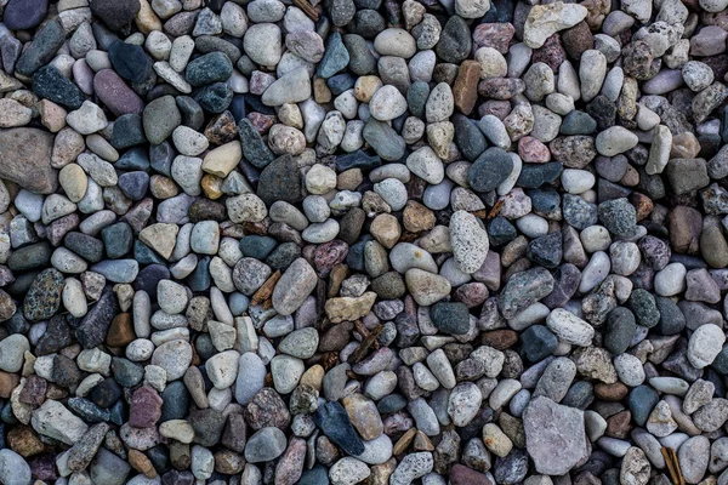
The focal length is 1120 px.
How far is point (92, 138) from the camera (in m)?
0.617
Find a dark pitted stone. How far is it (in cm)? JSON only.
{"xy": [98, 320], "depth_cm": 60.7}
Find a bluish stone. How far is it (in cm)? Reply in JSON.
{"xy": [339, 427], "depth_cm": 60.0}
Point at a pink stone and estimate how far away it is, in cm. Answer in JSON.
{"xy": [117, 93], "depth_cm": 61.6}
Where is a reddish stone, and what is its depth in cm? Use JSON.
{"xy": [466, 86], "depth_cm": 61.6}
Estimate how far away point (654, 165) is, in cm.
61.7
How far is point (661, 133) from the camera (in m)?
0.612
